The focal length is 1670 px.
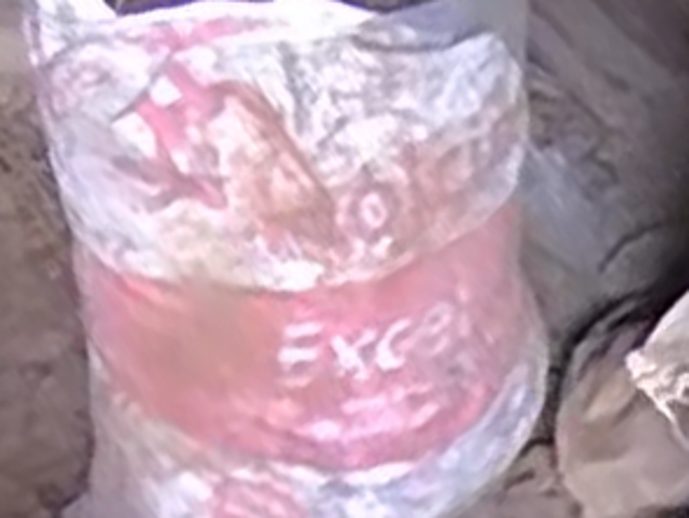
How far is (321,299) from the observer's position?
0.928 m

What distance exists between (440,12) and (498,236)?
14.9 centimetres

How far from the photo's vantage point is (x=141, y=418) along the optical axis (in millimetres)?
1014

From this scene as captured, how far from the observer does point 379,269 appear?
93.3 centimetres

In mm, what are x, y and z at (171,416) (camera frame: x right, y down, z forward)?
(-100, 91, 995)

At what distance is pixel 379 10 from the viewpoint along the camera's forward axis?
89.4 cm

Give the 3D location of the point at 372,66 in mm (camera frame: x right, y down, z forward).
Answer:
(15, -101, 874)

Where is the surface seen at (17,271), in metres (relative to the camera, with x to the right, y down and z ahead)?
(-0.247, 0.009, 1.296)

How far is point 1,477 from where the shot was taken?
1.170 metres

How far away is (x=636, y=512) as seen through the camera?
1040 millimetres

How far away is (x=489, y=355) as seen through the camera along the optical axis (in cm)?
100.9

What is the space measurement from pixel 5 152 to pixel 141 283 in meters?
0.425

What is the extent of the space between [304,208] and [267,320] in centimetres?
7.0

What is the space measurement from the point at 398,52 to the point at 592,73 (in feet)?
1.584

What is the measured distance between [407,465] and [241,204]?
0.203 metres

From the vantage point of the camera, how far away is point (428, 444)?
0.998 m

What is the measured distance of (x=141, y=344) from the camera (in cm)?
97.8
